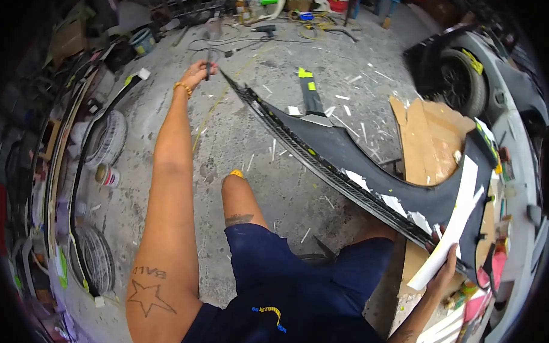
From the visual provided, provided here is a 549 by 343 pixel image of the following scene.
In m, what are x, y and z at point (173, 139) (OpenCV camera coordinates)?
(-0.195, -0.062, 0.318)

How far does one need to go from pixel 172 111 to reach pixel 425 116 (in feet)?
3.072

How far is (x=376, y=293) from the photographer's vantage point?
865 mm

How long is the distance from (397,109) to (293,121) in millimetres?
439

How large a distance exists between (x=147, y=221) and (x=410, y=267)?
0.713m

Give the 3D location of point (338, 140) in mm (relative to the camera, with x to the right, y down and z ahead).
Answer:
(204, -99, 563)

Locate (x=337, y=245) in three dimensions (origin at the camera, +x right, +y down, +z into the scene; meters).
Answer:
(0.369, 0.434, 0.978)

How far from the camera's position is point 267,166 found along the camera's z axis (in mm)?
1126

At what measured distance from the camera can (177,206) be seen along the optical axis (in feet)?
0.736

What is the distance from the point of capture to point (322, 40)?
145.1 cm

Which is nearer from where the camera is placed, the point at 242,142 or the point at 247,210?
the point at 247,210

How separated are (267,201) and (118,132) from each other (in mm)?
1313

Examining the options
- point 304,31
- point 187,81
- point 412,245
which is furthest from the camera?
point 304,31

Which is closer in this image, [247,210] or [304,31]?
[247,210]

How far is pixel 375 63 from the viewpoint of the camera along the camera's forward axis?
137.7cm

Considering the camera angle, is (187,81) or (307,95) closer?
(187,81)

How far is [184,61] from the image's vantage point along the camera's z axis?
1454 mm

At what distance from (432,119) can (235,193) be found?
35.20 inches

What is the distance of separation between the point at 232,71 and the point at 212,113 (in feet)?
1.523

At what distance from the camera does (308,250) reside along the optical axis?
1.012m

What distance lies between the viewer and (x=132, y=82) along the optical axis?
1084mm

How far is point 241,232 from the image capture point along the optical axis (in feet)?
1.636

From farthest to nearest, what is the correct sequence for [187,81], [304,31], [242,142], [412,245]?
1. [304,31]
2. [242,142]
3. [412,245]
4. [187,81]
